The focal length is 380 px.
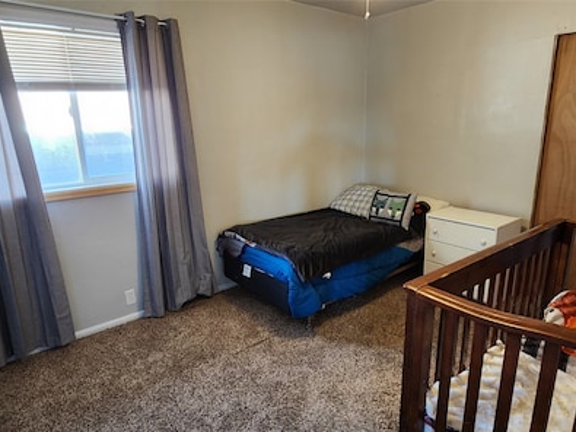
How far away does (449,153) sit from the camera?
3200 mm

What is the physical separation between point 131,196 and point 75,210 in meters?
0.35

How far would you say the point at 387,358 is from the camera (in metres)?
2.20

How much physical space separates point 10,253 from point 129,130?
977 millimetres

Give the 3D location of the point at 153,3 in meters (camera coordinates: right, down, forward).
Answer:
(-0.84, -1.33, 2.43)

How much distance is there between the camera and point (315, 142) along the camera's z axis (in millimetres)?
3497

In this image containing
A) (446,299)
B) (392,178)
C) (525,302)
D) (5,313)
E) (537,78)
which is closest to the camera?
(446,299)

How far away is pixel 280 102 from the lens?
10.5ft

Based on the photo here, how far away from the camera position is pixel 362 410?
1.82 m

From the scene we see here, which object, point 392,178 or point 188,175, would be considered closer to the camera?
point 188,175

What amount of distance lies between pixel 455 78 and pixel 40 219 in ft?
10.1

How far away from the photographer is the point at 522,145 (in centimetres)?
276

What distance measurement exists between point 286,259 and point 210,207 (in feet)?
2.74

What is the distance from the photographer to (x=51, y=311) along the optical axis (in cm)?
233

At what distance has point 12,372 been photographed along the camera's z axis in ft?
7.14

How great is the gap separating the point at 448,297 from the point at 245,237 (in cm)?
184

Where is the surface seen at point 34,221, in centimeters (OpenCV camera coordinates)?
(-141, 3, 217)

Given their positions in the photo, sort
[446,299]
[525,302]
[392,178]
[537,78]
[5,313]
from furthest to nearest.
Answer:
[392,178] → [537,78] → [5,313] → [525,302] → [446,299]

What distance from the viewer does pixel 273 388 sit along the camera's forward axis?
199 cm

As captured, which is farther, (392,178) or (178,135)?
(392,178)

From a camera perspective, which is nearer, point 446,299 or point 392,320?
point 446,299

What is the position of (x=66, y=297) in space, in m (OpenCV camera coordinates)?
(-1.34, 0.49, 2.35)

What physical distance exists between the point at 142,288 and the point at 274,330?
0.99m
